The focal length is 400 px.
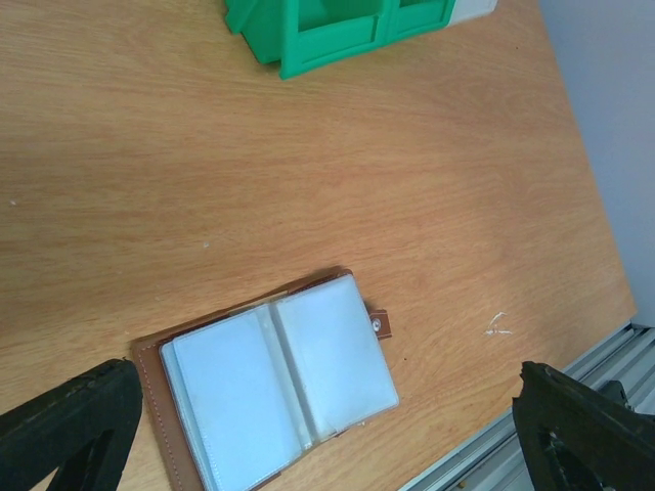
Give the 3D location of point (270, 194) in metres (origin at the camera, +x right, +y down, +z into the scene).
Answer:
(-0.038, -0.034, 0.285)

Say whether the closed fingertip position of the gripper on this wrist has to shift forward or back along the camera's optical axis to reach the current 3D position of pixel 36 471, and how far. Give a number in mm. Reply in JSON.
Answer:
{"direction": "back", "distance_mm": 32}

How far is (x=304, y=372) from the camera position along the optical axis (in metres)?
0.255

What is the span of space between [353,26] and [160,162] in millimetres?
183

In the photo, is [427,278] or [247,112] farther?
[427,278]

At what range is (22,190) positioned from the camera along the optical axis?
7.96 inches

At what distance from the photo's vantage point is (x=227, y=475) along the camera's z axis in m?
0.217

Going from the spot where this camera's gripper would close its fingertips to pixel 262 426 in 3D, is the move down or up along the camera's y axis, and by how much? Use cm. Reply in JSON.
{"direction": "down", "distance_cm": 7.4}

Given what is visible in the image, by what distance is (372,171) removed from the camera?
1.145ft

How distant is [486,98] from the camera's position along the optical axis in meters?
0.492

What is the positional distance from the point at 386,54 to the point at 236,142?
0.208 metres

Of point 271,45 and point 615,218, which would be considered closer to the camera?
point 271,45

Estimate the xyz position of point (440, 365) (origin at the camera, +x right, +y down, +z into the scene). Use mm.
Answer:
(100, 106, 343)

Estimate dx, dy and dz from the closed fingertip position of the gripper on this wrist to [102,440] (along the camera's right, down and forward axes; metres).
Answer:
(-0.047, 0.007, -0.013)

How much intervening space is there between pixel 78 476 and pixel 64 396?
0.019 metres

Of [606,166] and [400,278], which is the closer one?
[400,278]

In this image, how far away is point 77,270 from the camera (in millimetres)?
208

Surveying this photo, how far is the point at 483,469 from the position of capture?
349mm

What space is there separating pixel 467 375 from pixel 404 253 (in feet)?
0.413

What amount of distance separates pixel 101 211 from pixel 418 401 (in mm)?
265

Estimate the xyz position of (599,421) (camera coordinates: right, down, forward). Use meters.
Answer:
(0.046, 0.030, 0.066)

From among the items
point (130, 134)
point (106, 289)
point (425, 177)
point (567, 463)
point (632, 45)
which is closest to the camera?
point (567, 463)

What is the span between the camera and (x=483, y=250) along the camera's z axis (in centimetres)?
41.6

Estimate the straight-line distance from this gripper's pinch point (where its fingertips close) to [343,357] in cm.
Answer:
17.5

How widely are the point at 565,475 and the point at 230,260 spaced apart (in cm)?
21.2

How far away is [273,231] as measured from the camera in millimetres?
280

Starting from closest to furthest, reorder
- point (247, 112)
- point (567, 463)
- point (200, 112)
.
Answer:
point (567, 463)
point (200, 112)
point (247, 112)
